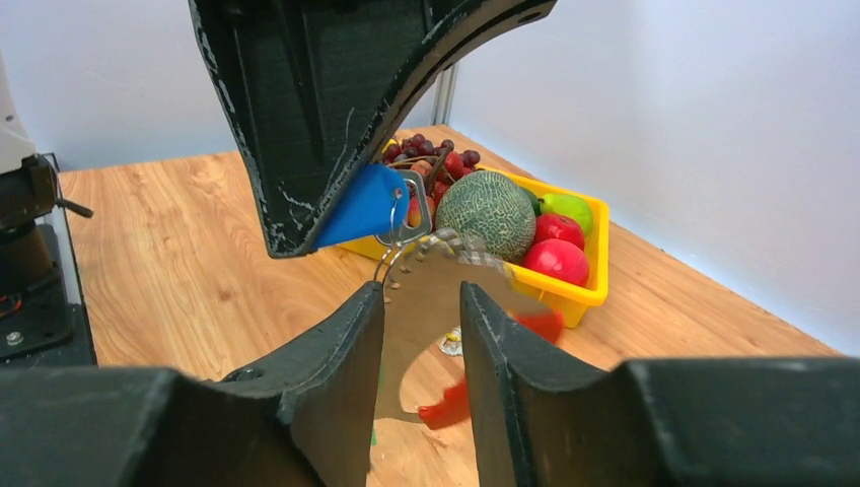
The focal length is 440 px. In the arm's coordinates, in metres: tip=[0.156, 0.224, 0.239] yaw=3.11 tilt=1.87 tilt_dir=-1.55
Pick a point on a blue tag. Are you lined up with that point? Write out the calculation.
Blue tag: pixel (359, 218)
Where the gripper would land if it went straight down: (408, 293)
Error right in the picture ≈ -0.019 m
Error up in the picture ≈ 0.005 m
Picture right, in the arm's axes = (cos(yaw), sin(yaw)) = (cos(3.11), sin(3.11)) = (-1.000, 0.032)
Picture up, in the arm's axes = (-sin(yaw), cos(yaw)) = (-0.032, -1.000)
Move = error right * picture right + error up * picture up = -0.019 * (-1.000, 0.032) + 0.005 * (-0.032, -1.000) = (0.019, -0.006) m
Goal = tip + move = (0.156, 0.224) + (0.019, -0.006) = (0.175, 0.218) m
Distance to move = sqrt(0.019^2 + (-0.006)^2) = 0.01992 m
Lined up (within 0.02 m)? 0.01992 < 0.02, so yes
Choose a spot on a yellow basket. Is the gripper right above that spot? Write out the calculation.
Yellow basket: pixel (568, 298)
Where the gripper would land if it went straight down: (408, 293)
Error right in the picture ≈ 0.184 m
Error up in the picture ≈ 0.235 m
Picture right, in the arm's axes = (cos(yaw), sin(yaw)) = (cos(3.11), sin(3.11)) = (-1.000, 0.032)
Picture up, in the arm's axes = (-sin(yaw), cos(yaw)) = (-0.032, -1.000)
Move = error right * picture right + error up * picture up = 0.184 * (-1.000, 0.032) + 0.235 * (-0.032, -1.000) = (-0.192, -0.229) m
Goal = tip + move = (0.156, 0.224) + (-0.192, -0.229) = (-0.036, -0.005) m
Distance to move = sqrt((-0.192)^2 + (-0.229)^2) = 0.299 m
Lined up (within 0.02 m)? 0.299 >= 0.02, so no
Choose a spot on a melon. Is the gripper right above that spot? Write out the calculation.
Melon: pixel (485, 210)
Where the gripper would land if it went straight down: (408, 293)
Error right in the picture ≈ 0.089 m
Error up in the picture ≈ 0.304 m
Picture right, in the arm's axes = (cos(yaw), sin(yaw)) = (cos(3.11), sin(3.11)) = (-1.000, 0.032)
Picture up, in the arm's axes = (-sin(yaw), cos(yaw)) = (-0.032, -1.000)
Move = error right * picture right + error up * picture up = 0.089 * (-1.000, 0.032) + 0.304 * (-0.032, -1.000) = (-0.099, -0.301) m
Goal = tip + move = (0.156, 0.224) + (-0.099, -0.301) = (0.057, -0.077) m
Distance to move = sqrt((-0.099)^2 + (-0.301)^2) = 0.317 m
Lined up (within 0.02 m)? 0.317 >= 0.02, so no
